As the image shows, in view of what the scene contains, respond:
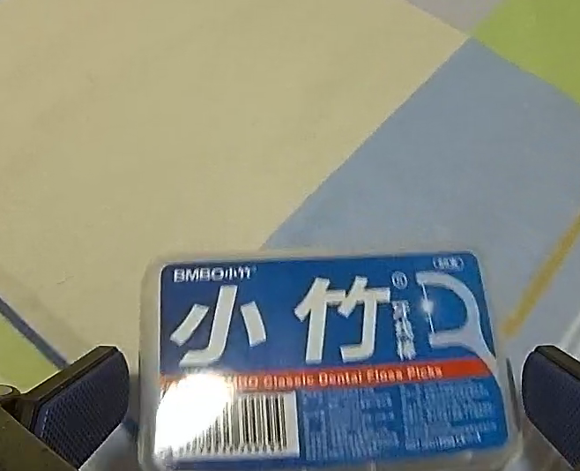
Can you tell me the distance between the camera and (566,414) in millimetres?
108

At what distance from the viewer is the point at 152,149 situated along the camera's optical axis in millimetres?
187

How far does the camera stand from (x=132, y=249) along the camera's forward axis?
0.173 metres

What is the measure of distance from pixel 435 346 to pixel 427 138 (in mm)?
78

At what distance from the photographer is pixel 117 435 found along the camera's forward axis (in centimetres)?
13.3

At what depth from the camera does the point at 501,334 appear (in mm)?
167

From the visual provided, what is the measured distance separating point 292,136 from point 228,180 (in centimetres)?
2.3

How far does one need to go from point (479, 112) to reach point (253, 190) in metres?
0.075

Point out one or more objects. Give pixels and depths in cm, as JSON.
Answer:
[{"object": "checked tablecloth", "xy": [145, 78], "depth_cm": 19.9}]

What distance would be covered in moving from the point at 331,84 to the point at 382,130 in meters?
0.022

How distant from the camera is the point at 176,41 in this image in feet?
0.677

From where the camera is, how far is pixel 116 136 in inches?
7.44

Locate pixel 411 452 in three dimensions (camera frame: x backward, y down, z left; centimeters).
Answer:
(-13.0, 4.5, -2.4)

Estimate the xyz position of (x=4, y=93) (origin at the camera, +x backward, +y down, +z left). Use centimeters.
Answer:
(-19.5, -4.4, 9.1)

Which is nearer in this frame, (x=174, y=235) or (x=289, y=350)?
(x=289, y=350)

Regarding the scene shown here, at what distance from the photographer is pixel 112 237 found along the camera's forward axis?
174 mm

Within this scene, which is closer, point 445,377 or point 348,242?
point 445,377
